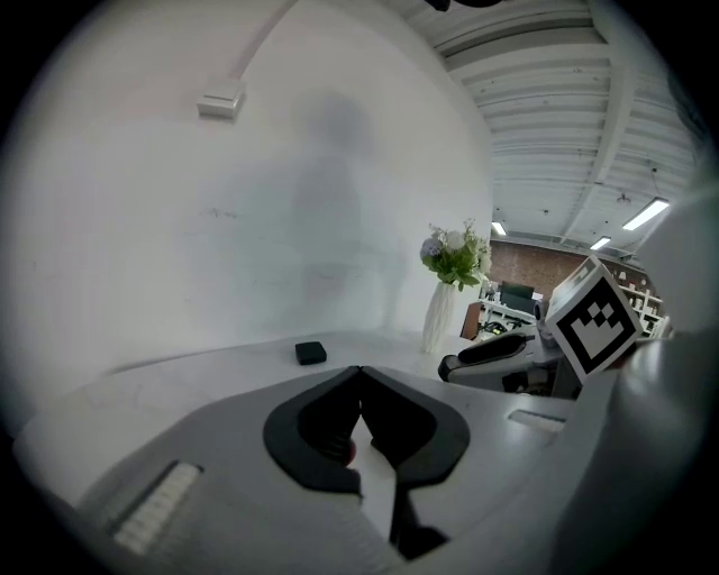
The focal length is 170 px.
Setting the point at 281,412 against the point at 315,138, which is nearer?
the point at 281,412

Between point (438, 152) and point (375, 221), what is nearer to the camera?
point (375, 221)

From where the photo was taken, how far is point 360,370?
0.100 meters

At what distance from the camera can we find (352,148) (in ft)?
1.347

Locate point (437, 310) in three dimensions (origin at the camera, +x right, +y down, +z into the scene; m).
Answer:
(0.215, 0.067, 0.429)

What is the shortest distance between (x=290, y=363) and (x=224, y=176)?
43.1 centimetres

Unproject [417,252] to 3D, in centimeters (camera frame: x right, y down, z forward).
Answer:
(25.3, -14.4, 68.8)

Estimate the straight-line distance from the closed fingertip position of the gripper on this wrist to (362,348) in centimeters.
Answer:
36.5

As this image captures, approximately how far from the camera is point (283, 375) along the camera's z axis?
304 millimetres

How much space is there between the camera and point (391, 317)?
67.9cm

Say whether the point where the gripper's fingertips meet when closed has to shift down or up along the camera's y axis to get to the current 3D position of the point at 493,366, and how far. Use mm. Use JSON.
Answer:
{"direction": "down", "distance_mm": 27}

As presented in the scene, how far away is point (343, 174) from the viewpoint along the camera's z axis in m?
0.419

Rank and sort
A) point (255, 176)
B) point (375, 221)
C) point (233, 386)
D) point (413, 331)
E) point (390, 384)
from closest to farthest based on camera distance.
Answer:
point (390, 384)
point (233, 386)
point (255, 176)
point (375, 221)
point (413, 331)

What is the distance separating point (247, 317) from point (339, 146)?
511mm

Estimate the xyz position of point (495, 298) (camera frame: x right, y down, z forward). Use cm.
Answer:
(274.8, 24.6, 281.1)

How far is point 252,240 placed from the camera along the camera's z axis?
334 millimetres

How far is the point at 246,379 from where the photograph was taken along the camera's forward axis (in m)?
0.269

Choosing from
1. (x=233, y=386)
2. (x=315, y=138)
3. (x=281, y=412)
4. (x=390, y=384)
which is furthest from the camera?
(x=315, y=138)

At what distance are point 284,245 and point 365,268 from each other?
0.262m

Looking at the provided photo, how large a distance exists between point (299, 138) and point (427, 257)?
441mm

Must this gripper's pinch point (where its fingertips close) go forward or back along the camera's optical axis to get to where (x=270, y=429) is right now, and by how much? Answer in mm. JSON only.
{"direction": "back", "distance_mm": 66}

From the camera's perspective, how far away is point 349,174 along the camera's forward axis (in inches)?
16.92

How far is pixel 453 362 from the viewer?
189 millimetres

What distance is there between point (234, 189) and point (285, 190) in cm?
11.6

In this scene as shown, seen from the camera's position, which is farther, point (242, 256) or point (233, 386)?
point (242, 256)

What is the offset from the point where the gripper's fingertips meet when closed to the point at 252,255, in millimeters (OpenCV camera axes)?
(-245, -122, 231)

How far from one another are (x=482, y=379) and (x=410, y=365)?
0.282m
